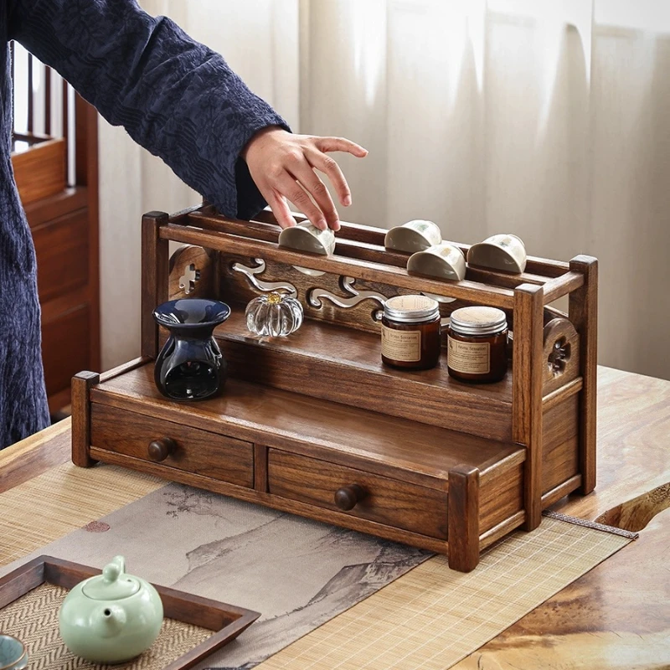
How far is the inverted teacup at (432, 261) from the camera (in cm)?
266.8
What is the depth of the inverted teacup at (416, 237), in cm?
275.6
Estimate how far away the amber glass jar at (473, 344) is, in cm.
268.2
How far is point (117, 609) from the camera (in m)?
2.38
